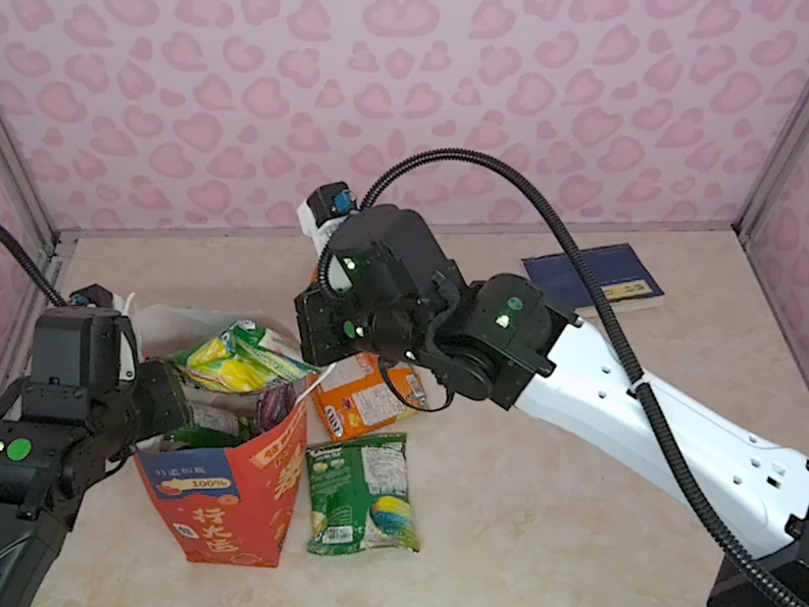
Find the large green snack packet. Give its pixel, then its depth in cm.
(359, 488), 90.0 cm
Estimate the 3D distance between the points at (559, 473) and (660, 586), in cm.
17.2
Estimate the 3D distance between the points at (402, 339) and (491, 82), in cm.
63.3
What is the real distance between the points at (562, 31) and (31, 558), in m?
0.895
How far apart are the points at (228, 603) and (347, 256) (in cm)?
53.0
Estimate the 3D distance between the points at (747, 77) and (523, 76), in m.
0.323
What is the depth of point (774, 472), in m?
0.456
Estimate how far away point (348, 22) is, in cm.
99.0
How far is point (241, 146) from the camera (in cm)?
113.1
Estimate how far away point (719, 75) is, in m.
1.054
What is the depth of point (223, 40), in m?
1.003
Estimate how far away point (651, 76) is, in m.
1.056
